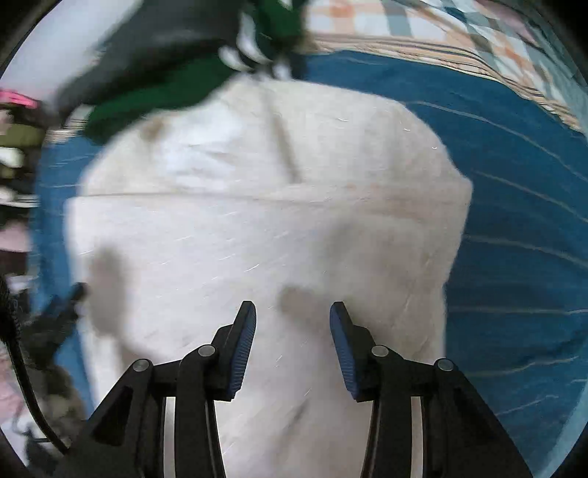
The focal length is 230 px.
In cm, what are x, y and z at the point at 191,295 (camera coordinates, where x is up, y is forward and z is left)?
(-3.1, 14.9, 7.5)

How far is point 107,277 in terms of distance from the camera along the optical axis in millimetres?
173

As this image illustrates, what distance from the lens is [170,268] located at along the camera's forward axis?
15.5cm

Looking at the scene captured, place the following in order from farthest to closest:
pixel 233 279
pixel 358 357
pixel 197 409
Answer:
pixel 233 279 > pixel 358 357 > pixel 197 409

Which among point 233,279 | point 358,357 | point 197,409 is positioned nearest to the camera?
point 197,409

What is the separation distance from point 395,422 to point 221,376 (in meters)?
0.057

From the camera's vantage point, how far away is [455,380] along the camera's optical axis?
0.054 m

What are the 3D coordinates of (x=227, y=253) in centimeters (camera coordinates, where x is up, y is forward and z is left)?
(0.0, 14.5, 4.5)

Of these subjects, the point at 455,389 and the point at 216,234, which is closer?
the point at 455,389

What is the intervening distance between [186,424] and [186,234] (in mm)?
136

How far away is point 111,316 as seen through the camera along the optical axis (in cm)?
17.0

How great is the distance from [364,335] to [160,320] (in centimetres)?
15.6

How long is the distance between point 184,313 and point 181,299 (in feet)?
0.034

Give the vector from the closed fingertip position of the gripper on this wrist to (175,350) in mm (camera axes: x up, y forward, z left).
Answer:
(-40, 19, 96)

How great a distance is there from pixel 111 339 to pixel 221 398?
0.678 feet

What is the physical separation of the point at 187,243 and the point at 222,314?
5.8cm

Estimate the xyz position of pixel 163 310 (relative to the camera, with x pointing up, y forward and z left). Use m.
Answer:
(-0.046, 0.154, 0.105)

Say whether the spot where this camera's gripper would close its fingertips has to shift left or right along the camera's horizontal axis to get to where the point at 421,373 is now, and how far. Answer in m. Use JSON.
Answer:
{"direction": "right", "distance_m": 0.044}

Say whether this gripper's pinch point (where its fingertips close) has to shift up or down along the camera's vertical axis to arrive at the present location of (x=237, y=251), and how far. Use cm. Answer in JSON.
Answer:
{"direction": "up", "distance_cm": 3.8}

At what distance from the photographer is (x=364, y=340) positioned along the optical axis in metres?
0.085

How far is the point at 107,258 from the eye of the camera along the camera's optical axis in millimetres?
174

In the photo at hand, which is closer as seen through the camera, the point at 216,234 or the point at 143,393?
the point at 143,393

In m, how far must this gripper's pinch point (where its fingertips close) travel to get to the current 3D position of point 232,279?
0.049

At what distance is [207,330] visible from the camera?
144 millimetres

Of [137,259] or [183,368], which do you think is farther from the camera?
[137,259]

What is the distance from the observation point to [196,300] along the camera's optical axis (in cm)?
14.8

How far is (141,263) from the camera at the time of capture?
0.163 meters
